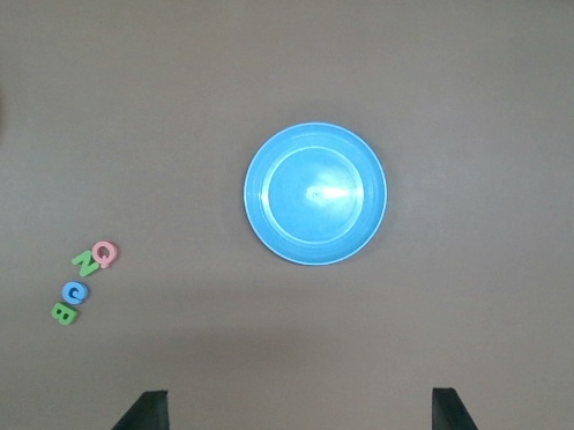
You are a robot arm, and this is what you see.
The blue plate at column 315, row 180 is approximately 199 millimeters in width.
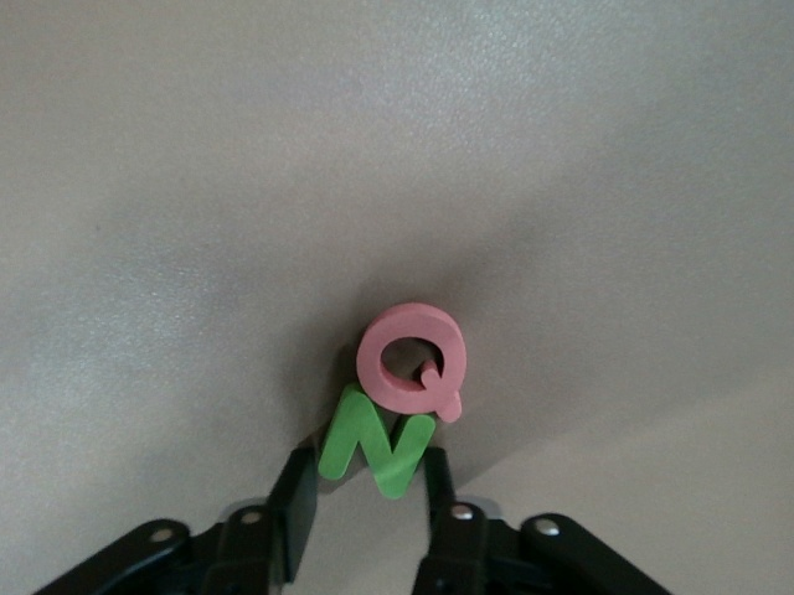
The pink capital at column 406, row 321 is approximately 33 millimeters in width.
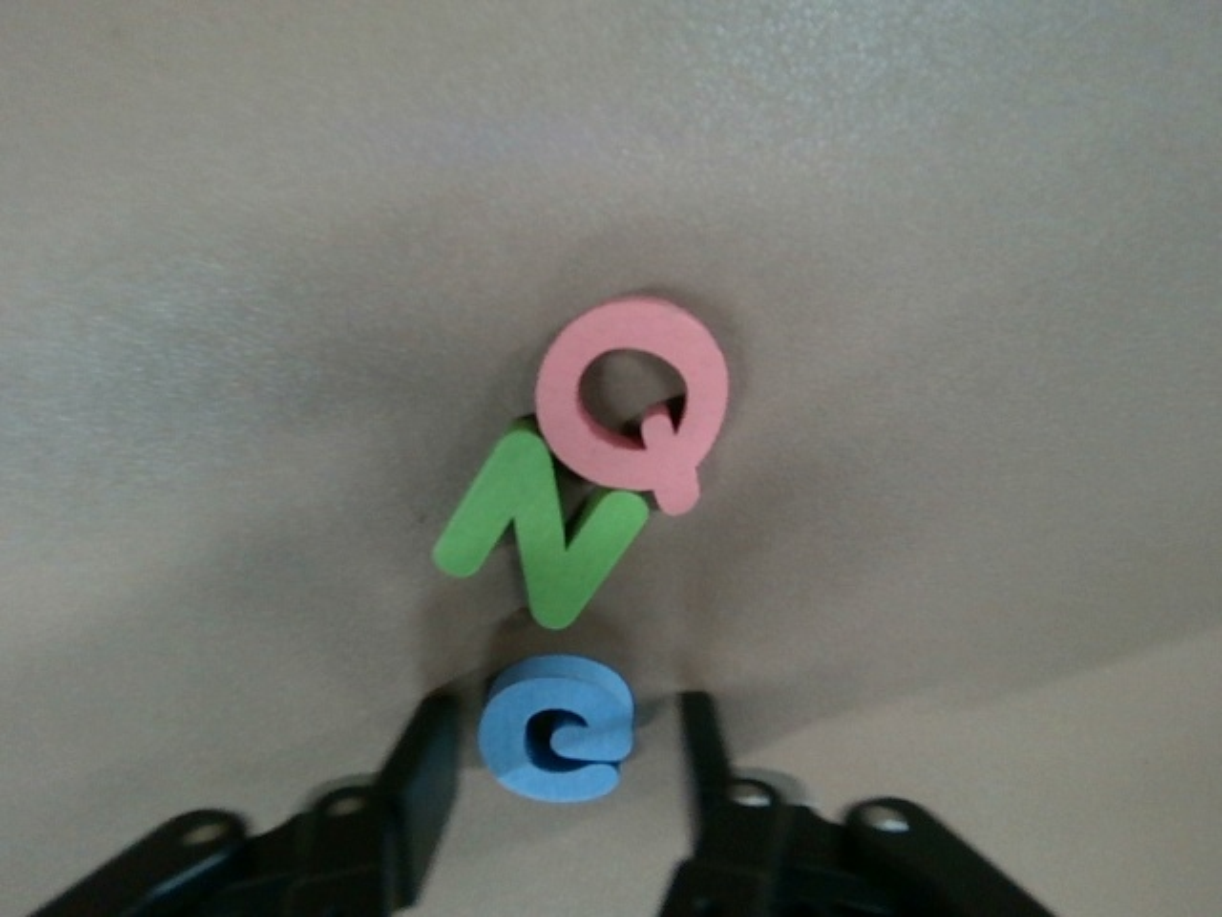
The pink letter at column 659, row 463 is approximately 33 millimeters in width.
